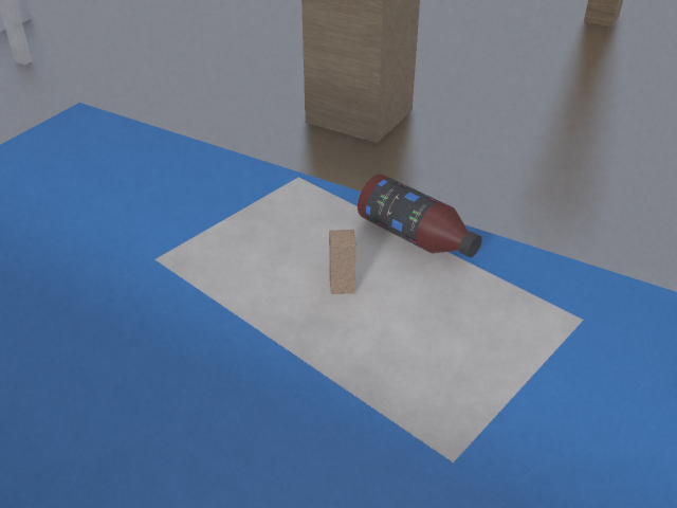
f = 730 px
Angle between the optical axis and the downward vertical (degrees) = 52
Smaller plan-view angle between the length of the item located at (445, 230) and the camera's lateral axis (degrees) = 42
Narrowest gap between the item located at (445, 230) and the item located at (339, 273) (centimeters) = 8.4
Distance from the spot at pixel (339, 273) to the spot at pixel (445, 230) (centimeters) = 14.6
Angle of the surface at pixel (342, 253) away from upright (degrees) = 0
